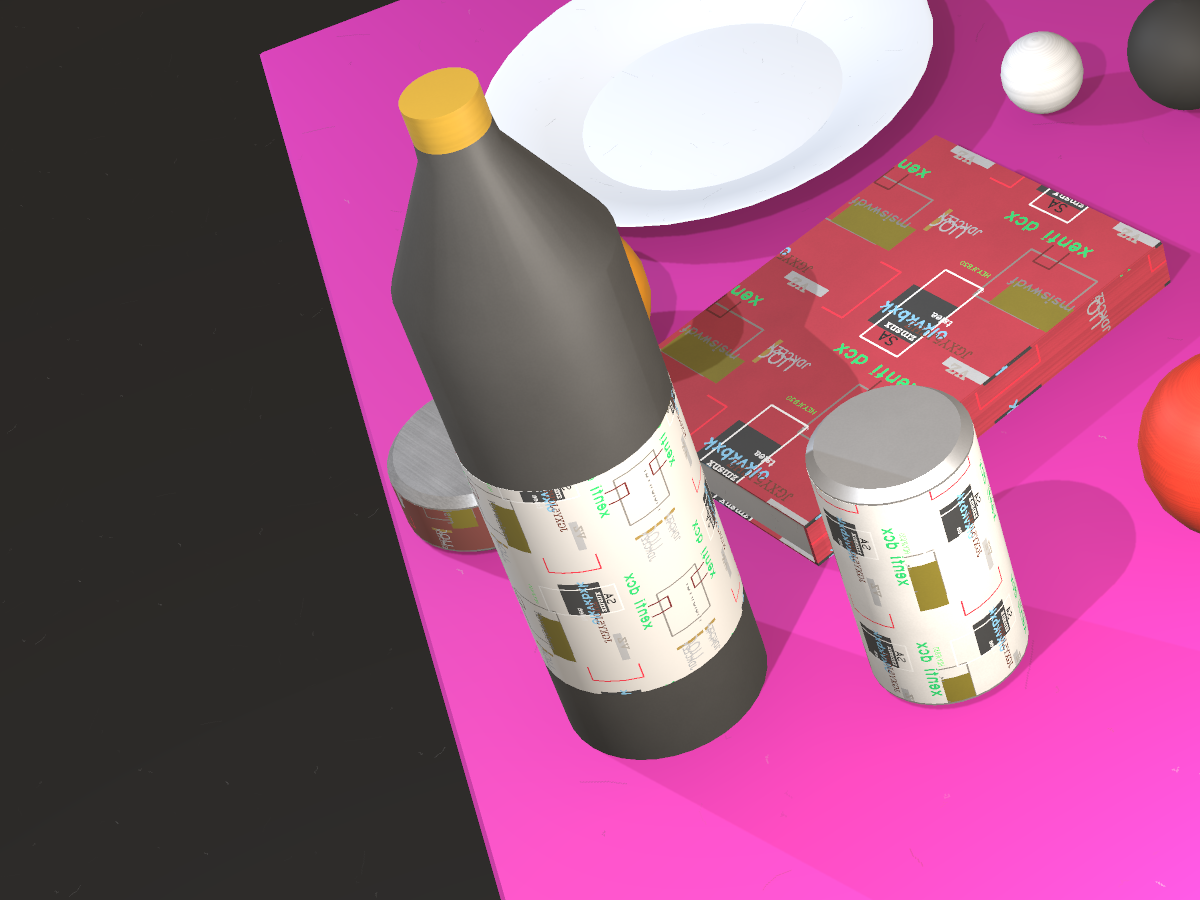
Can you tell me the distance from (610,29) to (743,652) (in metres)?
0.499

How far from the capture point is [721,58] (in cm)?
161.8

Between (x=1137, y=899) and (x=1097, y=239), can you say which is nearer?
(x=1137, y=899)

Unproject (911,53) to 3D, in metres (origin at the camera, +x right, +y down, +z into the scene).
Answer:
(0.156, -0.198, 1.547)

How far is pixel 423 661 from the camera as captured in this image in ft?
9.059

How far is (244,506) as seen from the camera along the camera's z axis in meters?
2.992

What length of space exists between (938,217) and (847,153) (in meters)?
0.077

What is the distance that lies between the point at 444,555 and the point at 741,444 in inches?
5.77

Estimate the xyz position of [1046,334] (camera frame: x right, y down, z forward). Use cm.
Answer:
(19.6, -5.1, 135.8)

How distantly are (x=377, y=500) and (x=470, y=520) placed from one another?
5.172ft

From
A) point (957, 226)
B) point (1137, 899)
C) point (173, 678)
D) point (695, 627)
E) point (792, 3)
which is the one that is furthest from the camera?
point (173, 678)

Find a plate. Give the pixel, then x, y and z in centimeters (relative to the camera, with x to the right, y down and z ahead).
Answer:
(707, 96), at (5.5, -18.2, 159.6)

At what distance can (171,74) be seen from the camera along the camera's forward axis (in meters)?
3.615

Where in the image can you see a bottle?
(570, 434)

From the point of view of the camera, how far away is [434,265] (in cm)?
112.0

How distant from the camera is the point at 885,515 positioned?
1172 mm

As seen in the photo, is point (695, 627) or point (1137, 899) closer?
point (1137, 899)

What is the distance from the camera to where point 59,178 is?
3.517 meters

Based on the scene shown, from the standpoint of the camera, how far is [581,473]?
116.5 centimetres
